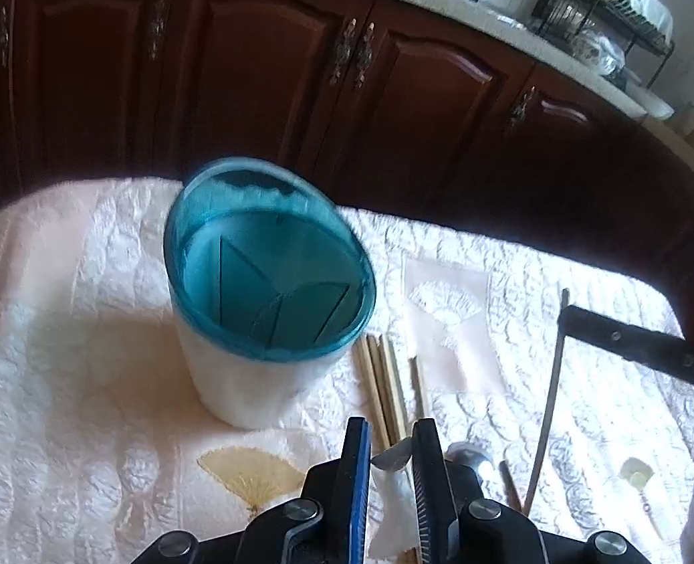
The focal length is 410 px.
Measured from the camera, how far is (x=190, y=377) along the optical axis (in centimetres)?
25.7

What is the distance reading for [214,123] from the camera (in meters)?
0.85

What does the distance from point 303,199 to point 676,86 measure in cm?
173.2

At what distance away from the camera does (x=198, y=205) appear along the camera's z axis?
222 millimetres

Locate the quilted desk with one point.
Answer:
[59,432]

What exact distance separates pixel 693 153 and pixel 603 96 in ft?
0.90

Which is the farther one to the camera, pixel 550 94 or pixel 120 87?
pixel 550 94

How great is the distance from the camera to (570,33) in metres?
1.02

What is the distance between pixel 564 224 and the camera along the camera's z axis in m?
1.15

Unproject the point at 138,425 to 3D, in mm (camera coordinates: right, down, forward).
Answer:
(-143, 91, 241)

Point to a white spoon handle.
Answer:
[394, 512]

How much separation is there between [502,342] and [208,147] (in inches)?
31.21

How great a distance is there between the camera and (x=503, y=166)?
100.8 cm

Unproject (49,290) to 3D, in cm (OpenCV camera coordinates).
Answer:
(-23.4, -0.2, 26.2)

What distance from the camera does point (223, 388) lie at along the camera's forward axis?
22.3cm

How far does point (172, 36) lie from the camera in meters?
0.69

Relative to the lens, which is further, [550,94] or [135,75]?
[550,94]

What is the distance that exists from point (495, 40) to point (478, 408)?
0.80 m

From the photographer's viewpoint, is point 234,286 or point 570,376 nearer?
point 234,286
